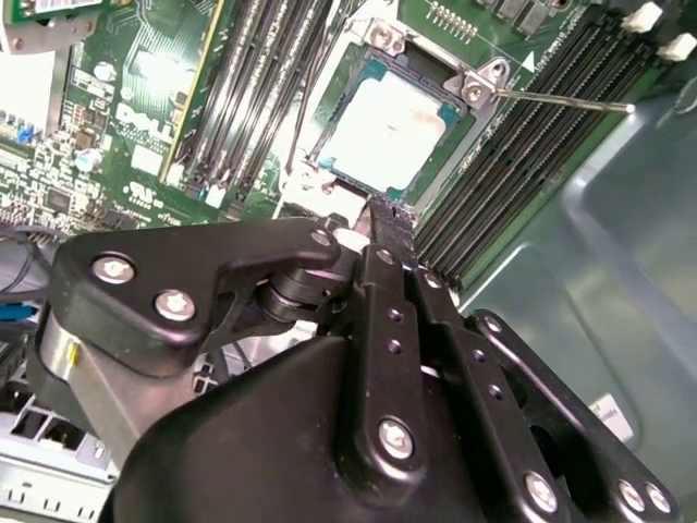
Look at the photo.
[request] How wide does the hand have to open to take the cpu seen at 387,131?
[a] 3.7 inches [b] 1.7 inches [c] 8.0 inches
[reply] [b]
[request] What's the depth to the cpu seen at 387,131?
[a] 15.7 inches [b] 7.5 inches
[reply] [b]
